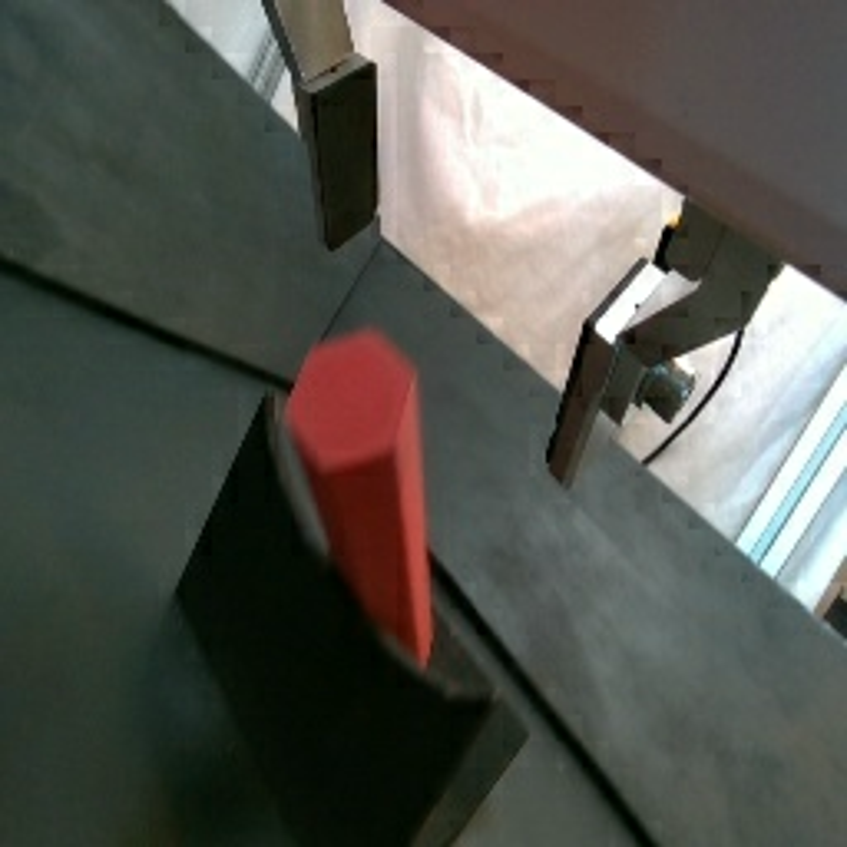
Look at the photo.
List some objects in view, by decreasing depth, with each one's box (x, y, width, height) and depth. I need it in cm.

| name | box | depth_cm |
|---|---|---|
| black block holder | [179, 397, 347, 450] | 16.1 |
| red hexagonal block | [285, 331, 148, 334] | 12.6 |

